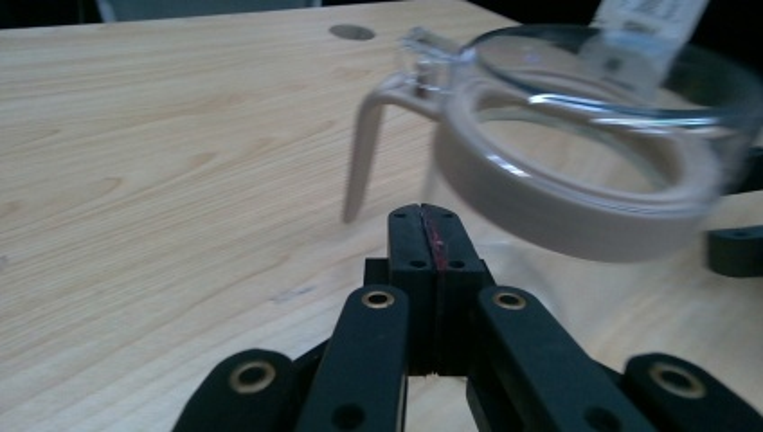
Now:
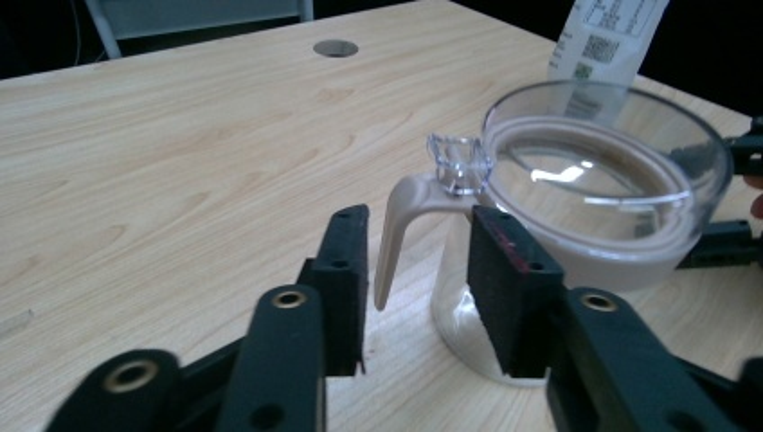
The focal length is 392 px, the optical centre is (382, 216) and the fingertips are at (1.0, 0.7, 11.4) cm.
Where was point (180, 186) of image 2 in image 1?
[185, 144]
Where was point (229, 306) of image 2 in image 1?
[233, 268]
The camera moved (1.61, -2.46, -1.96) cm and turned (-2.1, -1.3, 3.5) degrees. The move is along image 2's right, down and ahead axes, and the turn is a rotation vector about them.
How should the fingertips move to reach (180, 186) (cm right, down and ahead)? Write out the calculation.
In image 1: (185, 144)
Lens distortion: small
Corrected for the turn = (185, 144) rotated by (2.1, 1.3, -3.5) degrees = (190, 142)
Parallax in y = 142 - 186 = -44 px
Pixels from centre = 142 - 216 = -74 px
Depth = (focal length * move down - pixels from centre * move ahead) / parallax = (392 * (-2.46) - (-74) * (-1.96)) / (-44) = (-964.32 - 145.04) / (-44) = -1109.36 / (-44) = 25.2 cm
Right of the camera = (x - centre x) * depth / focal length = (180 - 382) * 25.2 / 392 = -13.0 cm
Down from the camera = (y - centre y) * depth / focal length = (186 - 216) * 25.2 / 392 = -1.9 cm
Offset = (right, down, depth) - fingertips = (-13.0, -1.9, 25.2) - (1.0, 0.7, 11.4) = (-14.0, -2.6, 13.8) cm
Would the fingertips close on that exact spot? no
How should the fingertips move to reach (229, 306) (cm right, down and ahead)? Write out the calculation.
In image 1: (233, 268)
Lens distortion: small
Corrected for the turn = (233, 268) rotated by (2.1, 1.3, -3.5) degrees = (247, 262)
Parallax in y = 262 - 306 = -44 px
Pixels from centre = 262 - 216 = 46 px
Depth = (focal length * move down - pixels from centre * move ahead) / parallax = (392 * (-2.46) - 46 * (-1.96)) / (-44) = (-964.32 - (-90.16)) / (-44) = -874.16 / (-44) = 19.9 cm
Right of the camera = (x - centre x) * depth / focal length = (229 - 382) * 19.9 / 392 = -7.8 cm
Down from the camera = (y - centre y) * depth / focal length = (306 - 216) * 19.9 / 392 = 4.6 cm
Offset = (right, down, depth) - fingertips = (-7.8, 4.6, 19.9) - (1.0, 0.7, 11.4) = (-8.8, 3.9, 8.5) cm
Would the fingertips close on that exact spot? no
